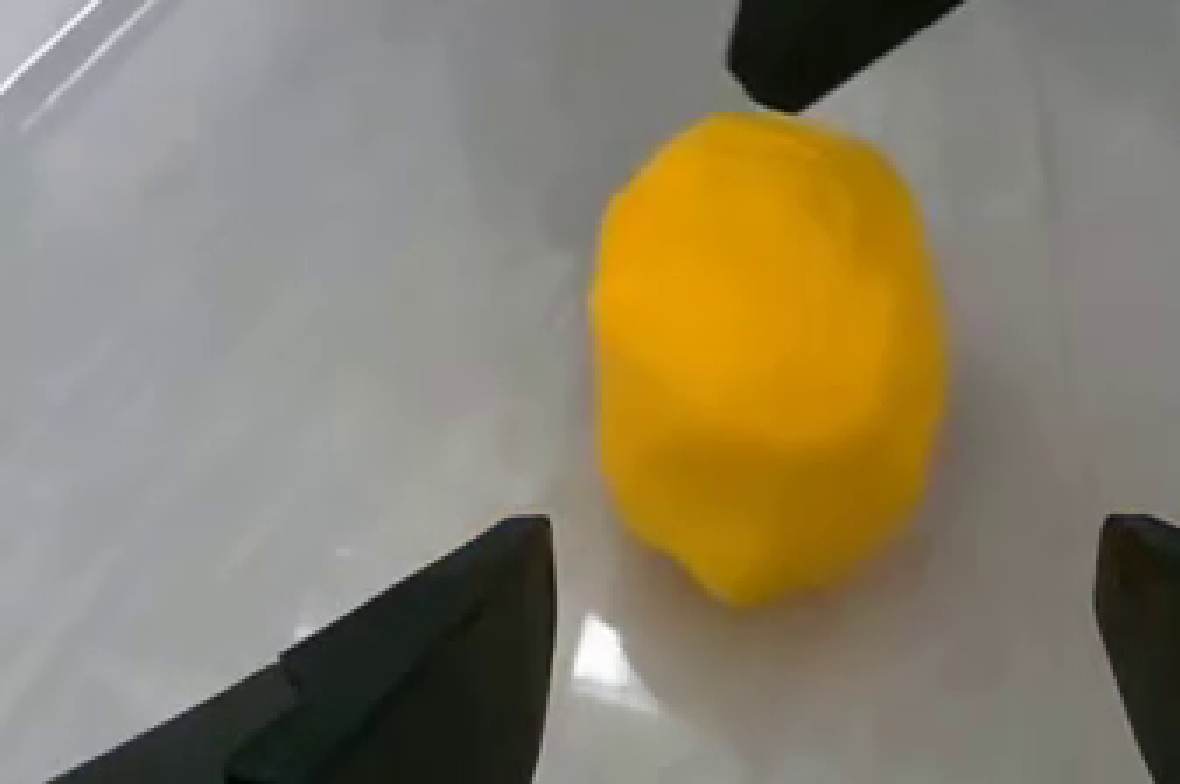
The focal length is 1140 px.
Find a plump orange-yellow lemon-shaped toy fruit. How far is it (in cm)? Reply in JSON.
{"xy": [765, 292], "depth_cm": 13.3}
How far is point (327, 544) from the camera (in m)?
0.15
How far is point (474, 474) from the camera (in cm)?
16.3
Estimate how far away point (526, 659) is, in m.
0.10
